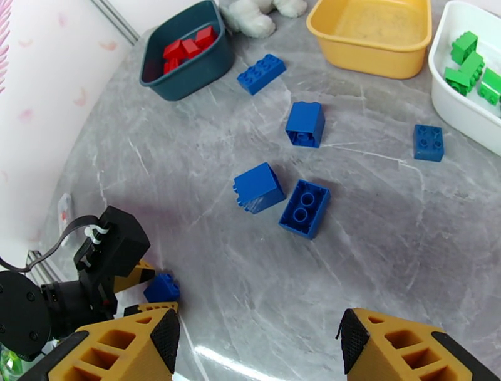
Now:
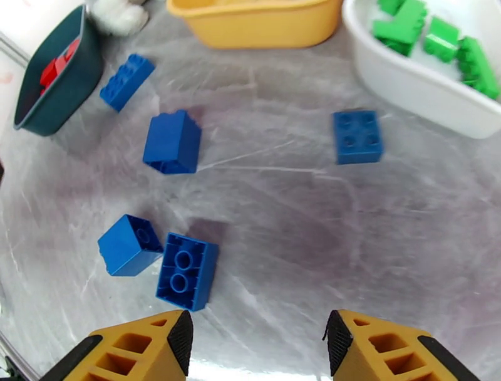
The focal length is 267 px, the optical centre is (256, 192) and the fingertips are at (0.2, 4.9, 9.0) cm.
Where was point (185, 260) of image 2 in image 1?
[308, 200]
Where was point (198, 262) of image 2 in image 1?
[318, 202]
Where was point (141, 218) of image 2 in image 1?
[272, 170]
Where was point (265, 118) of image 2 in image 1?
[370, 121]
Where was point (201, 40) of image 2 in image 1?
[326, 58]
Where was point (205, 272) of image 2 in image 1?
[321, 211]
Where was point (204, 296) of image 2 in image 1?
[315, 229]
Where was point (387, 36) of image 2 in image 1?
[453, 79]
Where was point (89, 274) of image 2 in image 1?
[204, 211]
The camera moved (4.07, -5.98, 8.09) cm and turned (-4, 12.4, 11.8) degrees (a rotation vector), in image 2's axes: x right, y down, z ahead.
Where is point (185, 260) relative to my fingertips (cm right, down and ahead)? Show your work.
Same point in image 1: (308, 200)
Lens distortion: small
With the camera's turn undone = (308, 200) rotated by (4, -12.4, -11.8) degrees = (249, 177)
Disparity in y = 177 - 260 = -83 px
Pixels from centre = 177 - 192 = -15 px
Depth = (focal length * move down - pixels from centre * move ahead) / disparity = (267 * (-5.98) - (-15) * 8.09) / (-83) = (-1596.66 - (-121.35)) / (-83) = -1475.31 / (-83) = 17.8 cm
Right of the camera: about -5.0 cm
Down from the camera: about 4.8 cm
From the fingertips = (right, down, depth) - fingertips = (-5.0, 4.8, 17.8) - (0.2, 4.9, 9.0) = (-5.2, -0.1, 8.8) cm
Between the fingers? no
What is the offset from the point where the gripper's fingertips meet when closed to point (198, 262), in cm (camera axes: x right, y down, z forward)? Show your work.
Same point in image 1: (318, 202)
Lens distortion: small
With the camera's turn undone = (318, 202) rotated by (4, -12.4, -11.8) degrees = (258, 177)
Disparity in y = 177 - 262 = -85 px
Pixels from centre = 177 - 192 = -15 px
Depth = (focal length * move down - pixels from centre * move ahead) / disparity = (267 * (-5.98) - (-15) * 8.09) / (-85) = (-1596.66 - (-121.35)) / (-85) = -1475.31 / (-85) = 17.4 cm
Right of the camera: about -4.0 cm
Down from the camera: about 4.8 cm
From the fingertips = (right, down, depth) - fingertips = (-4.0, 4.8, 17.4) - (0.2, 4.9, 9.0) = (-4.2, -0.1, 8.4) cm
Between the fingers? no
